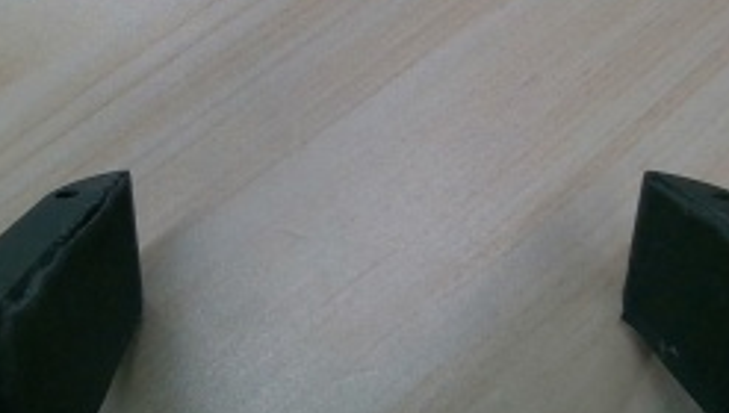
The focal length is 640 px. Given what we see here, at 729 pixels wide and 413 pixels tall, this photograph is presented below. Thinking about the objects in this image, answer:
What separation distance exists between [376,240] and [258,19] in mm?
54

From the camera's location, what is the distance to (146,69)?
0.397 feet

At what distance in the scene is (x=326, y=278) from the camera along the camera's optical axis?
0.345ft

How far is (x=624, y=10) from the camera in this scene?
135 millimetres

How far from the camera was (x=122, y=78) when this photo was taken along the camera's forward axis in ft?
0.393

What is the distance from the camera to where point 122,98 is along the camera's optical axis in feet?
0.386

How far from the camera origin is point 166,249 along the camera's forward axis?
0.346ft

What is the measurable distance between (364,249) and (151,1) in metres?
0.070

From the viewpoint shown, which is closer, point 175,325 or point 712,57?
point 175,325

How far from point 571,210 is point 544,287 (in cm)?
1.5

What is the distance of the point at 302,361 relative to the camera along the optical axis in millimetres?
99

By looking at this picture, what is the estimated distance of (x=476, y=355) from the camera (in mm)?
102

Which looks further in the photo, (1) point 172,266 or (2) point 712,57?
(2) point 712,57

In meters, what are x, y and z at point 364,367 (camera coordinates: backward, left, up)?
(-0.100, 0.000, -0.024)

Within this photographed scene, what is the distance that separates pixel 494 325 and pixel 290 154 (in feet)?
0.148

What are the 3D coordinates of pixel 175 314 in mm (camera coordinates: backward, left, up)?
(-101, 30, -17)

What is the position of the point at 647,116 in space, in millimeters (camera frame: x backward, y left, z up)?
(-124, -53, 17)

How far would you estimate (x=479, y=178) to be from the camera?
115mm
